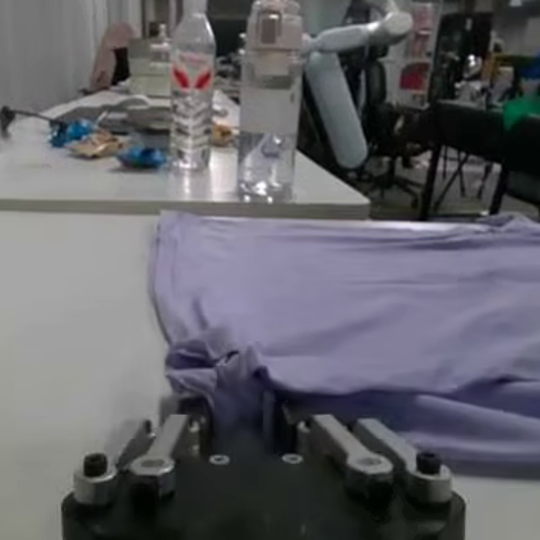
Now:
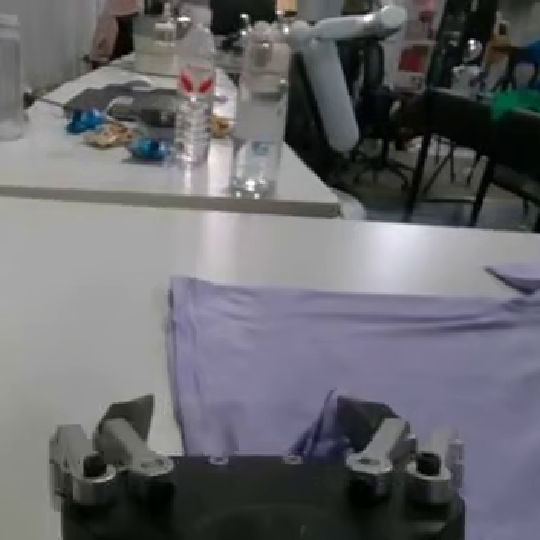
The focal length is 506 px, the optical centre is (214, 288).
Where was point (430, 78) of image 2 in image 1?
[431, 96]
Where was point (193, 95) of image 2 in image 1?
[189, 92]
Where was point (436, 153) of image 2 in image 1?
[444, 169]
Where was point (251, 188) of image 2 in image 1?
[262, 192]
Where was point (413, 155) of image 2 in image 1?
[420, 172]
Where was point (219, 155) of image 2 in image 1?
[222, 161]
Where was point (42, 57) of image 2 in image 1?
[40, 90]
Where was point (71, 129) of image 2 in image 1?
[55, 142]
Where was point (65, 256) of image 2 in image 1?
[22, 275]
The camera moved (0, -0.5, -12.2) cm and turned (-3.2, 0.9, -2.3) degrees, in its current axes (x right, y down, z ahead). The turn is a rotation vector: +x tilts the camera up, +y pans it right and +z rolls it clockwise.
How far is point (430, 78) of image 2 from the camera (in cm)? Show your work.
Match in image 1: (431, 96)
Lens distortion: small
Corrected for the turn = (431, 96) rotated by (3.2, -0.9, 2.3) degrees = (435, 73)
Parallax in x = 435 - 430 = 5 px, too small to triangulate
Depth by eye ≈ 478.7 cm
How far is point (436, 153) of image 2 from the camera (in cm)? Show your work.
Match in image 1: (444, 169)
Lens distortion: small
Corrected for the turn = (444, 169) rotated by (3.2, -0.9, 2.3) degrees = (443, 149)
Parallax in x = 443 - 436 = 7 px, too small to triangulate
Depth by eye ≈ 428.0 cm
